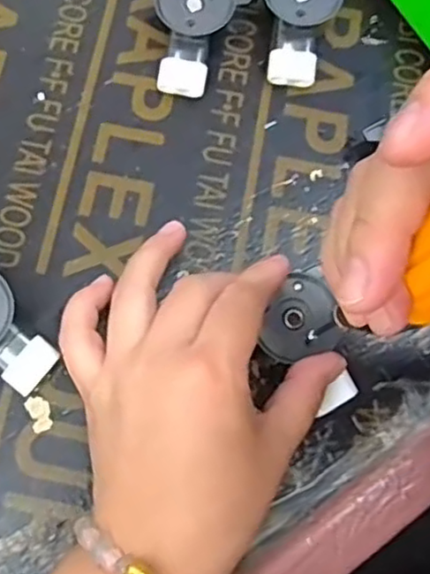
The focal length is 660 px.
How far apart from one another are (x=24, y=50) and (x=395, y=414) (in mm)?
280

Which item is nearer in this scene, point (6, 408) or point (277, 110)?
point (6, 408)

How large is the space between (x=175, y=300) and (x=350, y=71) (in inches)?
7.26

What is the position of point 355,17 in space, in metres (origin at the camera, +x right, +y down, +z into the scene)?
(0.082, -0.159, 0.388)

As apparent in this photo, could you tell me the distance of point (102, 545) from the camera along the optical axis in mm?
259

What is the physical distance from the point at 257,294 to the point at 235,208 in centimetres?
8.4

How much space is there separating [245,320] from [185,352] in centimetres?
2.9

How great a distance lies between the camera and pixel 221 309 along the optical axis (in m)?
0.274

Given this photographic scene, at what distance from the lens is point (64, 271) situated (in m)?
0.337

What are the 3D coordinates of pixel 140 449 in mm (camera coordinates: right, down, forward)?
(-29, 61, 255)

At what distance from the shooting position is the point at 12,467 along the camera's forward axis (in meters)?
0.312

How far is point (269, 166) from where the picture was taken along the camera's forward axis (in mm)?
361

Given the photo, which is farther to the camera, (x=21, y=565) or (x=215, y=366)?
(x=21, y=565)

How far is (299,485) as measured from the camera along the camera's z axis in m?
0.321

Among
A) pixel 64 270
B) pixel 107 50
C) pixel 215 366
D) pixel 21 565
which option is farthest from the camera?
pixel 107 50

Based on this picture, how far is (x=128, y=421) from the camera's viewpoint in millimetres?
264

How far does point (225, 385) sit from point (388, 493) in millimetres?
111

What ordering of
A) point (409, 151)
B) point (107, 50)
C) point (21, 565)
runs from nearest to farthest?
point (409, 151)
point (21, 565)
point (107, 50)

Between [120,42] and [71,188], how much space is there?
94mm

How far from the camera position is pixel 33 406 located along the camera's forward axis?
32.0cm

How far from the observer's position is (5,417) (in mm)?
316

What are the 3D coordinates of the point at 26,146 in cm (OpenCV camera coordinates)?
(-10.3, -7.7, 35.2)

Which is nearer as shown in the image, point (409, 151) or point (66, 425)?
point (409, 151)
